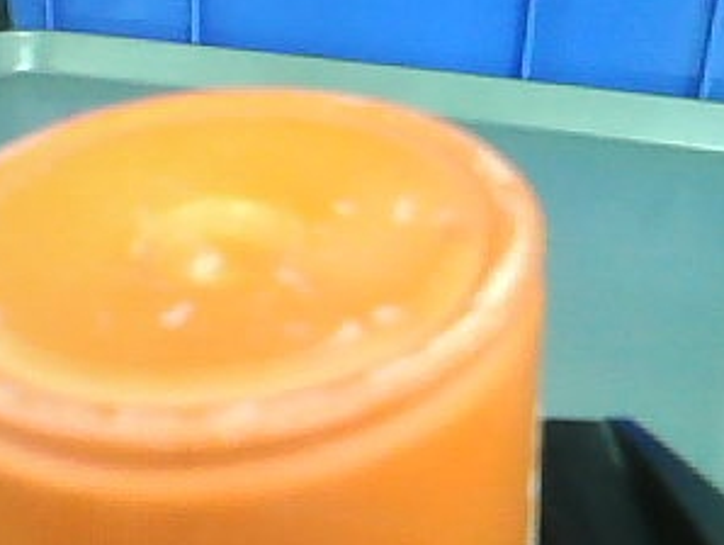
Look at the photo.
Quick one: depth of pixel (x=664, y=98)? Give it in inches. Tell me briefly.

18.7 inches.

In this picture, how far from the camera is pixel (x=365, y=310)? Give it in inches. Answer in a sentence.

It's 3.1 inches away.

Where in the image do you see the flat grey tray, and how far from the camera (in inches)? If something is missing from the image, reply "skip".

(x=683, y=263), 15.5 inches

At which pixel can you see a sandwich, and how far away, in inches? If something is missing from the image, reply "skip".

skip

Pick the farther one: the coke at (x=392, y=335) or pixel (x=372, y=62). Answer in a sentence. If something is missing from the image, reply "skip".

skip

